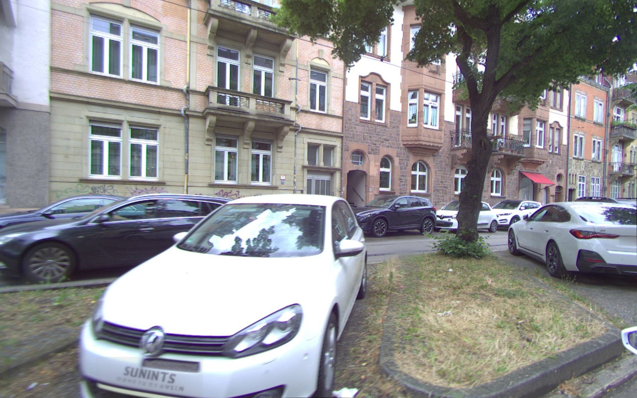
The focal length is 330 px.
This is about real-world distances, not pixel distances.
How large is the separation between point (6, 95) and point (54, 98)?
1.38m

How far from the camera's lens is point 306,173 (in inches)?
651

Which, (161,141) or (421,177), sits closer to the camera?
(161,141)

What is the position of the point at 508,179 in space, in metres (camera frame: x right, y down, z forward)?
(14.23, -1.60, 24.83)

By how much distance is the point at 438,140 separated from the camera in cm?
1973

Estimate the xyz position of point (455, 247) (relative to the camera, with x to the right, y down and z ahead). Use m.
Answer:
(3.01, 0.99, 7.32)

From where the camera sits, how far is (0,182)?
10913mm

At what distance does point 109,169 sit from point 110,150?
75cm

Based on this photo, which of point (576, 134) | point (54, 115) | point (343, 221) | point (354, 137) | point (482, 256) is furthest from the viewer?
point (576, 134)

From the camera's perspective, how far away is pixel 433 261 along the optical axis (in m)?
6.61

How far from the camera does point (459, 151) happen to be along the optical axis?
2080 cm

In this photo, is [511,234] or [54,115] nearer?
[511,234]

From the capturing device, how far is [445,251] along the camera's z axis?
7.60 metres

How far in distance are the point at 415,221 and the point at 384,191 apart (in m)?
5.07

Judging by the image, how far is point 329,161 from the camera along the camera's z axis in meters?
17.3

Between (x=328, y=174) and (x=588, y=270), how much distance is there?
39.3 ft

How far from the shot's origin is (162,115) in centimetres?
1298

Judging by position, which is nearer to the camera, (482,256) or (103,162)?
(482,256)

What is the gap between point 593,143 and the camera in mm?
31785

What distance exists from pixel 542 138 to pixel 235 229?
2897cm

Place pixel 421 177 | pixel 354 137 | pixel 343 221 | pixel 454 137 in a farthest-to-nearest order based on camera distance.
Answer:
pixel 454 137, pixel 421 177, pixel 354 137, pixel 343 221

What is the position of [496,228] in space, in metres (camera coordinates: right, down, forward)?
(8.89, 1.33, 16.55)

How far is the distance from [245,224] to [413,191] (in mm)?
17061
